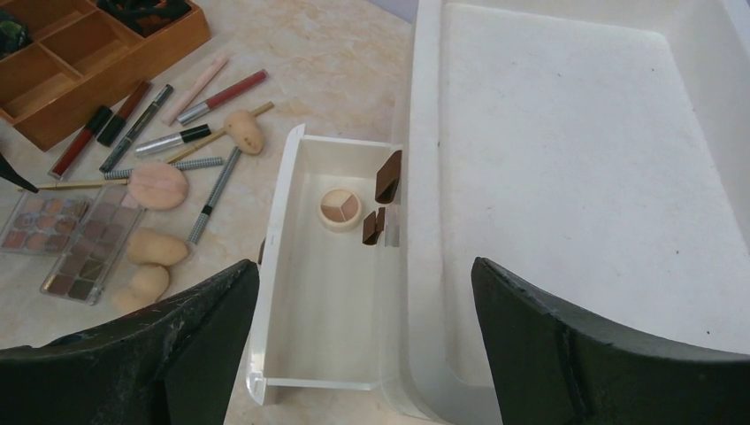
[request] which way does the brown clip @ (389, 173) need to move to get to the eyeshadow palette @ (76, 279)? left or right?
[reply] Left.
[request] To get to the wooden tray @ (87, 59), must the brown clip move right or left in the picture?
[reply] Left.
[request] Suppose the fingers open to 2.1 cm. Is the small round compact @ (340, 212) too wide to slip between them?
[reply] Yes.
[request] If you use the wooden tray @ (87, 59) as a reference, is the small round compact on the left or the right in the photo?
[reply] Right.
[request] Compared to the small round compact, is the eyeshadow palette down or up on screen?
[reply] Down.
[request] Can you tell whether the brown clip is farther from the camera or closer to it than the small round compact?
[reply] Closer.
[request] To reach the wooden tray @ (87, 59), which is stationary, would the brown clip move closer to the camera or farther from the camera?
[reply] Farther.
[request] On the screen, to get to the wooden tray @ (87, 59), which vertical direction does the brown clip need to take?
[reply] Up.
